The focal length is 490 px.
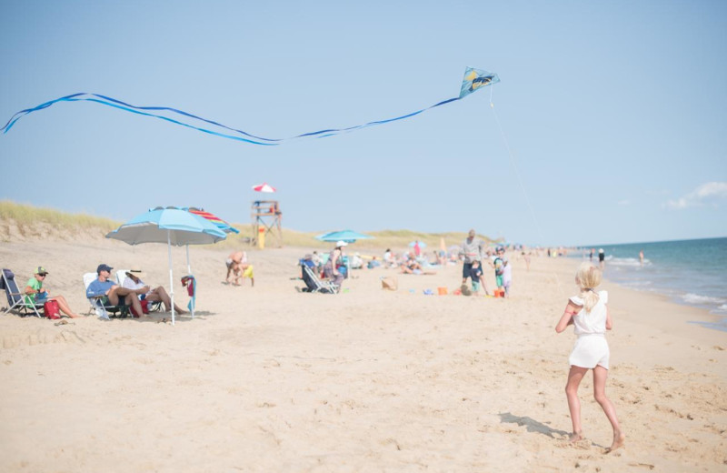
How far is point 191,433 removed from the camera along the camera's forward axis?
154 inches

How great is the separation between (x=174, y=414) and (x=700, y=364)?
6.58 m

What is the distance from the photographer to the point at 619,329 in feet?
31.3

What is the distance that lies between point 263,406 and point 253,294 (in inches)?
399

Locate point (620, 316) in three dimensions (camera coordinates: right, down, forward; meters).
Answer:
(6.30, 1.95, 12.09)

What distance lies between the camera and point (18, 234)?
1622 cm

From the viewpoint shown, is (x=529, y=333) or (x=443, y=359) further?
(x=529, y=333)

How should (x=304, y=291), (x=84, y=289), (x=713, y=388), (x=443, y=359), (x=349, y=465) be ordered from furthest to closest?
(x=304, y=291) > (x=84, y=289) > (x=443, y=359) > (x=713, y=388) > (x=349, y=465)

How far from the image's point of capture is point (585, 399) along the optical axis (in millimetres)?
5016

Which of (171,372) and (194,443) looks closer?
(194,443)

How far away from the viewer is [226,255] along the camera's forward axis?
76.8 ft

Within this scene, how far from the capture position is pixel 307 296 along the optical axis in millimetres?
14016

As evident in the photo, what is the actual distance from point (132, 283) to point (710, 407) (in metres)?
9.30

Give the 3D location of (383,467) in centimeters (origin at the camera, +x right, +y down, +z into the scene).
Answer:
(14, 163, 347)

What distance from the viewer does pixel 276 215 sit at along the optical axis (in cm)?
3038

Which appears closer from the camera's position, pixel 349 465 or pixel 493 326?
pixel 349 465

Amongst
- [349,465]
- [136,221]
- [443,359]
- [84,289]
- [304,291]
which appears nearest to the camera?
[349,465]

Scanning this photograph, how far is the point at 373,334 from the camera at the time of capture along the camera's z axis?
8.73 m

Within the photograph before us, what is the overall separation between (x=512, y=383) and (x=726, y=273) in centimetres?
2882

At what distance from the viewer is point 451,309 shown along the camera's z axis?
11359mm

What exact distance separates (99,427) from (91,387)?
46.7 inches

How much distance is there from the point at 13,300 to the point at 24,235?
30.0 ft

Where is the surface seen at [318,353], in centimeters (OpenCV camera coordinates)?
(-65, 168, 708)
